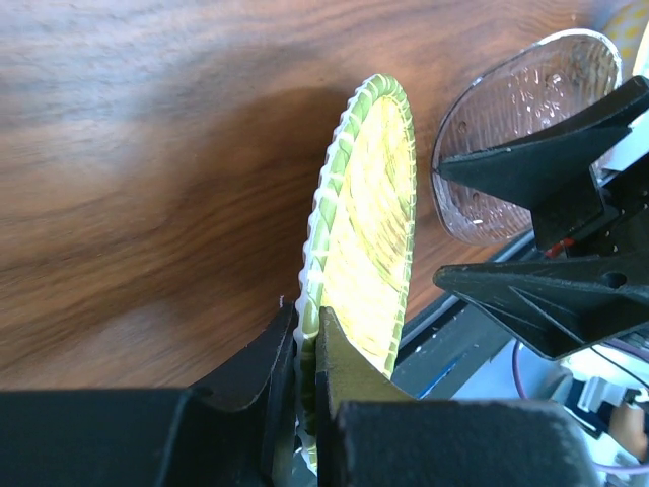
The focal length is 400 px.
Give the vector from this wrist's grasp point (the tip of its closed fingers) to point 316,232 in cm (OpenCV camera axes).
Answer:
(0.4, -2.9, -2.9)

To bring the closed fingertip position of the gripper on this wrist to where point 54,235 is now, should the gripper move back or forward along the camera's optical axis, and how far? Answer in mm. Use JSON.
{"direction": "back", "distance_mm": 19}

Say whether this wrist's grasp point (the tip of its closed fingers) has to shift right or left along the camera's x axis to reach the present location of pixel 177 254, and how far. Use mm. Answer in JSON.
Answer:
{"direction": "left", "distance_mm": 55}

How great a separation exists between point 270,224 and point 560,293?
147mm

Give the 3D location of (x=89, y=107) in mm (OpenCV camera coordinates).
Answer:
(-77, -44, 124)

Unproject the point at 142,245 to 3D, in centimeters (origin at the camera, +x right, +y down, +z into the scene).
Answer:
(-7.2, -0.1, 15.1)

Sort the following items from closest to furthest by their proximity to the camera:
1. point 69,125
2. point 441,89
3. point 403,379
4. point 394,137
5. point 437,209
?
point 69,125, point 394,137, point 441,89, point 437,209, point 403,379

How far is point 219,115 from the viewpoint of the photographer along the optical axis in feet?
0.51

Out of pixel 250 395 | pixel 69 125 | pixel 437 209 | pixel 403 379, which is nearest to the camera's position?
pixel 250 395

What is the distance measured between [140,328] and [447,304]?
284mm

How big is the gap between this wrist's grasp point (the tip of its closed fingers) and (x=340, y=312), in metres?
0.03

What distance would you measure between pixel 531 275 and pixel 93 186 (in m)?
0.19

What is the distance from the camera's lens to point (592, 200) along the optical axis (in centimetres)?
23.3

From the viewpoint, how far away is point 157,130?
141 millimetres

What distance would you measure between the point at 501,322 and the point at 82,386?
0.20 meters

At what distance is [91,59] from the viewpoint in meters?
0.12

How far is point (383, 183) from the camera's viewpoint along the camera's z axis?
0.20 m

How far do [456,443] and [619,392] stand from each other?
5.091 ft

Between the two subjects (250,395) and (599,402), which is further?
(599,402)

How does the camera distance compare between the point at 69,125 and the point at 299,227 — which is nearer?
the point at 69,125

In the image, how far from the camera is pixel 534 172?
9.95 inches

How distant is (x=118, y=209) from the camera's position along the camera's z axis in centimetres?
14.0

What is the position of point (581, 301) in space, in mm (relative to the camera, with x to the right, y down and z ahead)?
(125, 27, 196)

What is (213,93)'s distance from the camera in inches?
5.91

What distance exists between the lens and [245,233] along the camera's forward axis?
0.596 ft

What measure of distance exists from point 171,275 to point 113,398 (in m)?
0.14
